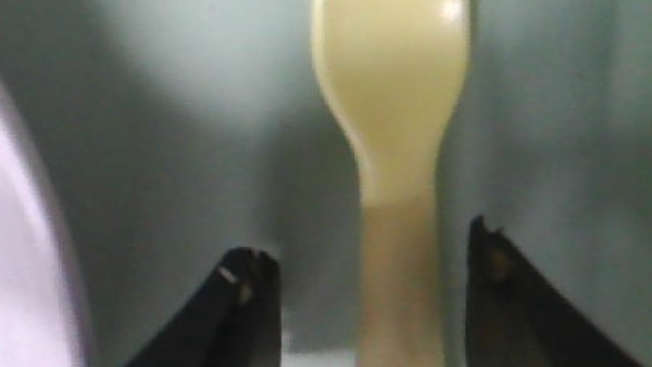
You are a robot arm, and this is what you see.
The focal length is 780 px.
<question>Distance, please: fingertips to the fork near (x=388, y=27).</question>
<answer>1.6 in</answer>
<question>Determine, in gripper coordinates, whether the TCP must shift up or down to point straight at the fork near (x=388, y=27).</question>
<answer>up</answer>
